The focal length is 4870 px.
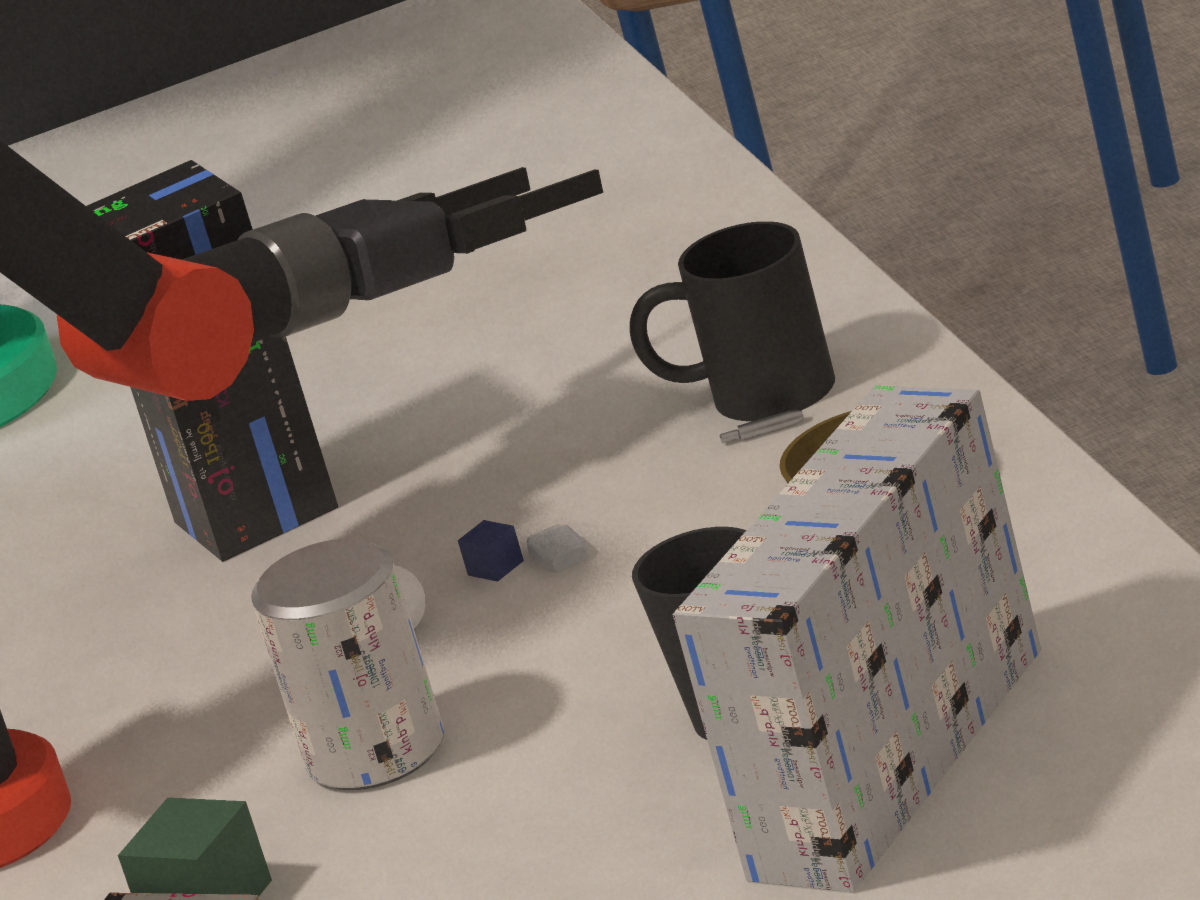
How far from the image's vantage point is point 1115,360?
4351 mm

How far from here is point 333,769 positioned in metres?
2.475

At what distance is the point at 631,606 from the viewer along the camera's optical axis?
2580mm

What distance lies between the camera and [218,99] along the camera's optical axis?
10.997ft

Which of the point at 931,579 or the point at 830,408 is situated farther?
the point at 830,408

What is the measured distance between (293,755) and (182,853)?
6.53 inches

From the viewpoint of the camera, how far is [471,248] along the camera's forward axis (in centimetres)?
265.9

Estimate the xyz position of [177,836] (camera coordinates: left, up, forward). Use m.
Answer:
(0.207, -0.189, 2.390)

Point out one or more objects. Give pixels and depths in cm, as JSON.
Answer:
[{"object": "can", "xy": [348, 664], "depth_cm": 244.3}, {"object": "cube", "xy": [490, 550], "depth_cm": 263.3}]

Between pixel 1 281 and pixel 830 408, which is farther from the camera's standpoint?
pixel 1 281

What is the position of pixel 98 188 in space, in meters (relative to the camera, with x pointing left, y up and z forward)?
(0.336, 0.175, 3.265)

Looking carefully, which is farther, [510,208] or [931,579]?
[510,208]

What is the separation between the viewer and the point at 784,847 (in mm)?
2292

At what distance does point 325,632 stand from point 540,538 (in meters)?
0.243

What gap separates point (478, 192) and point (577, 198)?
0.231 ft

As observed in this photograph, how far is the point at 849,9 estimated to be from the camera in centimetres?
520.5

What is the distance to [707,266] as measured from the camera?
9.024ft

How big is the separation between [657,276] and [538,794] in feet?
1.874
